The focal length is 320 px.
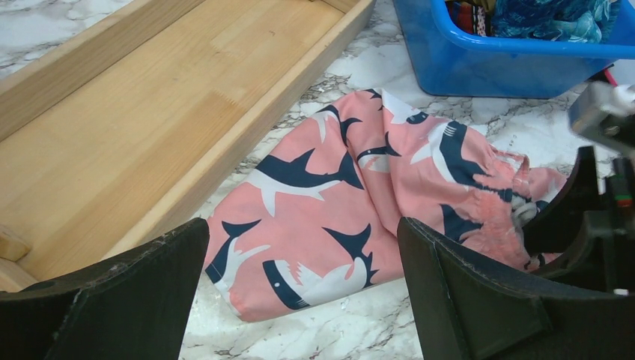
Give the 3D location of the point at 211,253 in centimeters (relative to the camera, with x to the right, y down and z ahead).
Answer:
(-10.7, 6.8, 31.8)

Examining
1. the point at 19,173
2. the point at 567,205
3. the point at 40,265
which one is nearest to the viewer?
the point at 567,205

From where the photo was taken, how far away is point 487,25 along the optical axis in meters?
0.43

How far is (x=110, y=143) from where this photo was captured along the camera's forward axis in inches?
14.78

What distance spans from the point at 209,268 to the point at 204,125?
0.18 metres

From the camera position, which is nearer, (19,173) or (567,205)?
(567,205)

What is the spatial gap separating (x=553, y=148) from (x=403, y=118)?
0.916 ft

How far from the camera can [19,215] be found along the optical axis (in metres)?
0.33

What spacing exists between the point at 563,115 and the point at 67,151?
700mm

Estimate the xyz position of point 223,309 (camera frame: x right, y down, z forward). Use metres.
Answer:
(-0.097, 0.126, 0.323)

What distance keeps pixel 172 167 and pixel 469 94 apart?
1.418 feet

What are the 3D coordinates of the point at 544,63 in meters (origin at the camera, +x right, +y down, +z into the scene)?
(0.294, -0.158, 0.420)

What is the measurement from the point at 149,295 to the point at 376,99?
1.129 ft

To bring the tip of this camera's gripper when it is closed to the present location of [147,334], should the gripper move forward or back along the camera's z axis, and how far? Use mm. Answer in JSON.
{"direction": "back", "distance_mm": 55}

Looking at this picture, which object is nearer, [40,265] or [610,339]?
[610,339]

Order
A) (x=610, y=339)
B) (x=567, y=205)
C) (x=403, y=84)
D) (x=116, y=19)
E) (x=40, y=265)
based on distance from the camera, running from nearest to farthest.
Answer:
(x=610, y=339) < (x=567, y=205) < (x=40, y=265) < (x=116, y=19) < (x=403, y=84)

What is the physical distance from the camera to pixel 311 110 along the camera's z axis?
44.5 cm

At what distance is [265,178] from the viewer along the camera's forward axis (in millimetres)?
352

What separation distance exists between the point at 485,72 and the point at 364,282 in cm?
32.3

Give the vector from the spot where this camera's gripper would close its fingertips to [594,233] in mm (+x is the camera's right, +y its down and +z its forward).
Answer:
(175, 12, 47)

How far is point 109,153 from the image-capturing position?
370 mm

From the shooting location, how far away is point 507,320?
0.214 ft

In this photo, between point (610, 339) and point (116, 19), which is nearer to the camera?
point (610, 339)

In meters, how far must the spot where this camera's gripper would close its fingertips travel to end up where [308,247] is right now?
0.18

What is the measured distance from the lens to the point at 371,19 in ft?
1.78

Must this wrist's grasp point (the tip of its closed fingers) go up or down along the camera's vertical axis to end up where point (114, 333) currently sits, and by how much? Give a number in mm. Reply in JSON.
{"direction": "down", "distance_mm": 18}

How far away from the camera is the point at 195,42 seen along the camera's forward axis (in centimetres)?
45.9
